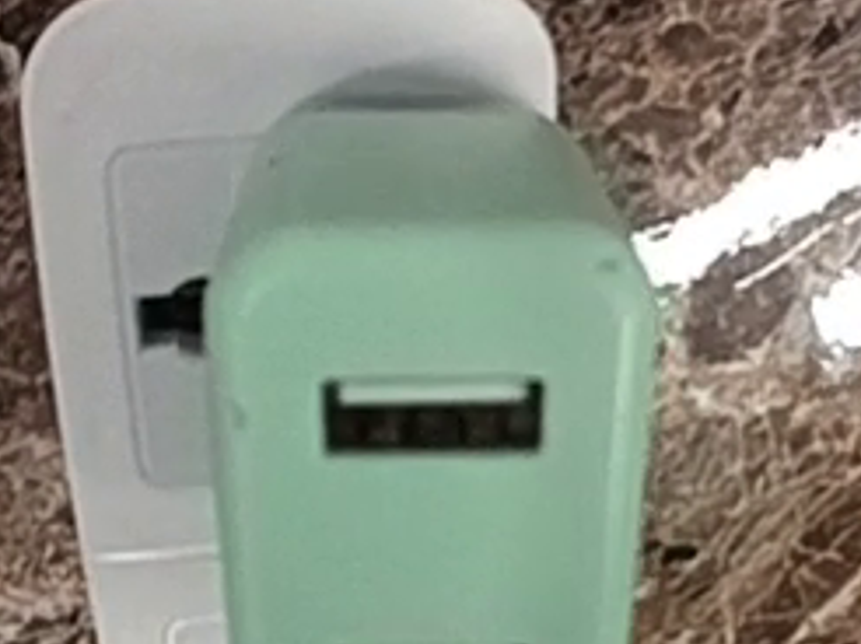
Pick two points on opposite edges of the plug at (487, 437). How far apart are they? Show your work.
True size ≈ 2.5 cm
Opposite edges: (215, 437), (649, 437)
Size in pixels = 649 - 215 = 434 px
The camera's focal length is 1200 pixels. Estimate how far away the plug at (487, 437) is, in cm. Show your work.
Distance = focal length · true size / size in pixels = 1200 · 2.5 / 434 = 6.9 cm
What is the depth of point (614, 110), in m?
0.141
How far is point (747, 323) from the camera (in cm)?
15.5
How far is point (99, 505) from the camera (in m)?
0.115
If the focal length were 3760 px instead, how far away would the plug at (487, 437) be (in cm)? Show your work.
Distance = focal length · true size / size in pixels = 3760 · 2.5 / 434 = 21.7 cm
